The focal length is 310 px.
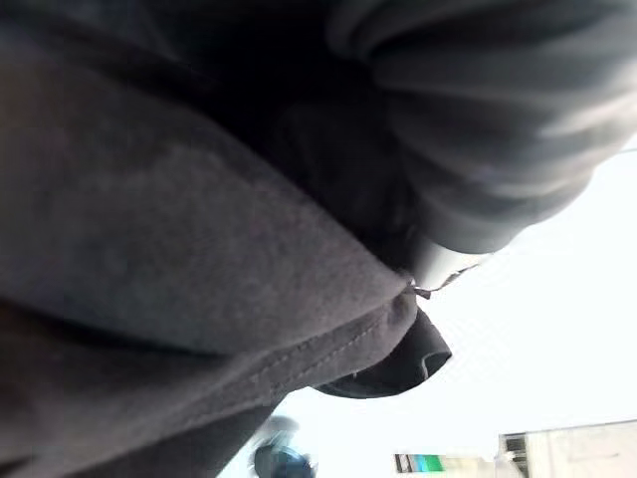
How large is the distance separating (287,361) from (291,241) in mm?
30

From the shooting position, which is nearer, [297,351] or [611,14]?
[611,14]

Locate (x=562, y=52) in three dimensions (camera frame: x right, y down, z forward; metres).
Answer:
(0.032, -0.028, 0.042)

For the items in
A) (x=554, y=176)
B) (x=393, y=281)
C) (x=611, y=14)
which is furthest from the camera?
(x=393, y=281)

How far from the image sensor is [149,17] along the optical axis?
7.0cm

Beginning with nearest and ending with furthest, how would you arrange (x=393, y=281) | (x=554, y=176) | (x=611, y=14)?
(x=611, y=14) < (x=554, y=176) < (x=393, y=281)

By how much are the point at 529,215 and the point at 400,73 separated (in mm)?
42

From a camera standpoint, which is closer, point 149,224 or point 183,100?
point 149,224

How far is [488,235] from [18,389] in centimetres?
9.2

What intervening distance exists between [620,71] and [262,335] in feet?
0.240

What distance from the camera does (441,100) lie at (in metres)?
0.057

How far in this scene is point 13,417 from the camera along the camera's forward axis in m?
0.044

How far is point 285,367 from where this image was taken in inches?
2.93

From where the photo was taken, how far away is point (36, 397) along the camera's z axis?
0.151 ft

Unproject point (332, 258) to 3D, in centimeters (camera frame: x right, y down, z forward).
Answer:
(0.2, 0.0, 7.1)

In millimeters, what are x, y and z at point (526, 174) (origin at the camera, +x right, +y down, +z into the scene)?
(38, -16, 60)

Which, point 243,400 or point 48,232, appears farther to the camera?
point 243,400

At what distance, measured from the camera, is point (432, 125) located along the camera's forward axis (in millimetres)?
61

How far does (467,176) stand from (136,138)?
61mm

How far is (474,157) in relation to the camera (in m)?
0.061

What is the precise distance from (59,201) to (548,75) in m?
0.076

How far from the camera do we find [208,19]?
0.239 ft

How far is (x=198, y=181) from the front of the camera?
5.4 centimetres
